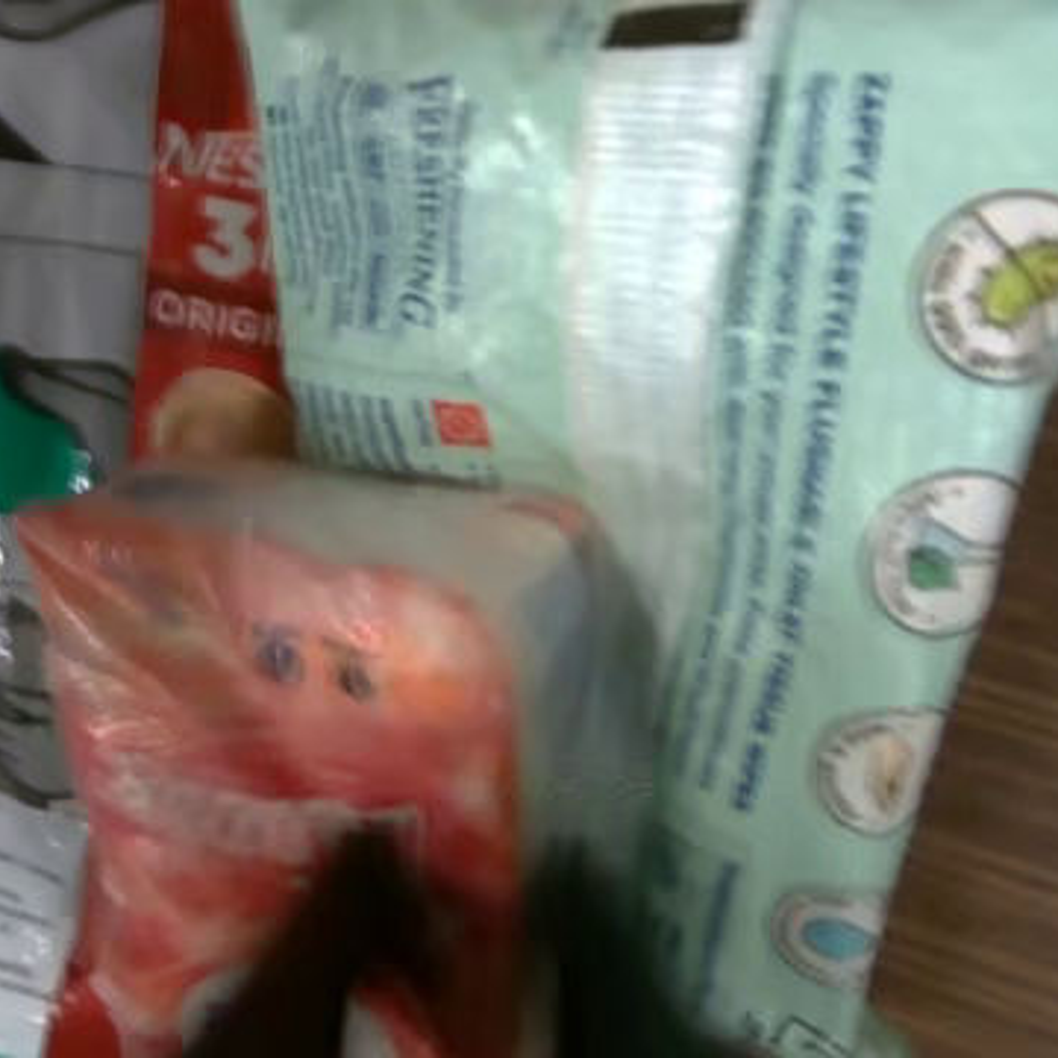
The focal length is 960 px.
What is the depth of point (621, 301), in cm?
7.3
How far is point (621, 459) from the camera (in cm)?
7.9
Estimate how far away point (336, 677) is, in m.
0.07
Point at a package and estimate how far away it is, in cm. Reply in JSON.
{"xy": [351, 656], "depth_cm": 7.2}
